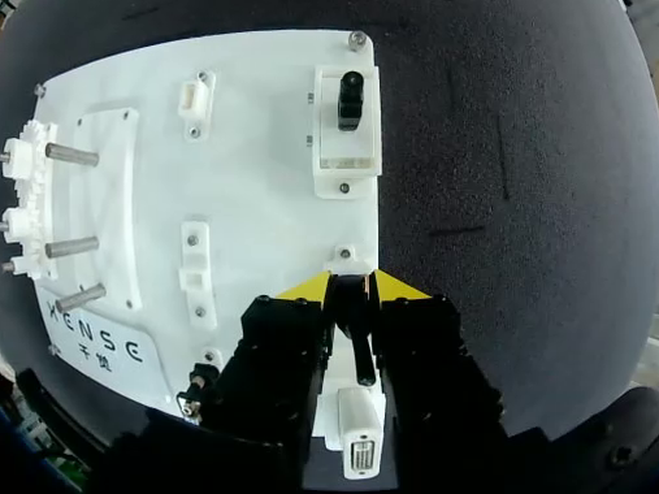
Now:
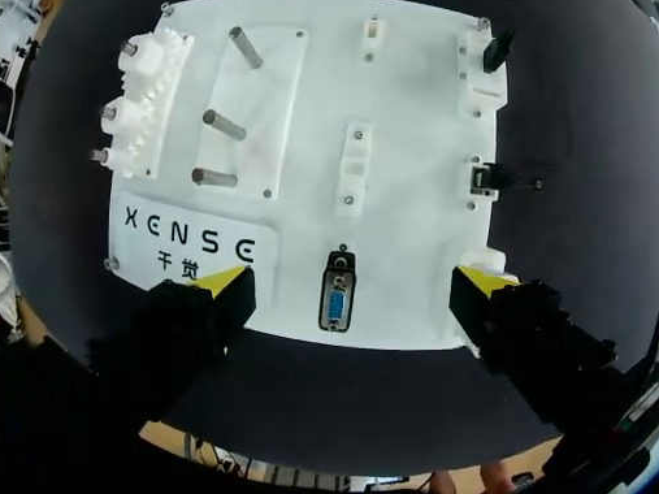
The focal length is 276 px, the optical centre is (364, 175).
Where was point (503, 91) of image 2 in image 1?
[375, 153]
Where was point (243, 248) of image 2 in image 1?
[131, 349]
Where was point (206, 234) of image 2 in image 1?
[102, 334]
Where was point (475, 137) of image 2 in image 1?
[344, 220]
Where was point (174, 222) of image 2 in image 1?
[80, 321]
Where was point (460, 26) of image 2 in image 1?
[322, 53]
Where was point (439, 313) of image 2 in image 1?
[336, 410]
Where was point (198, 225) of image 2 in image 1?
[95, 325]
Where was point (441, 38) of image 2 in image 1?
[293, 77]
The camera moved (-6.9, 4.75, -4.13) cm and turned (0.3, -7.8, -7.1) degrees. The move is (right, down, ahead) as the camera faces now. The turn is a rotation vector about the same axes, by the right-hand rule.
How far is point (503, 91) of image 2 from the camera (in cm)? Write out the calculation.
In image 1: (375, 153)
Lens distortion: too large to triangulate
Depth ≈ 15.6 cm
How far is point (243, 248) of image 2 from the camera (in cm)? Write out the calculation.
In image 1: (131, 349)
Lens distortion: too large to triangulate
Depth ≈ 16.0 cm
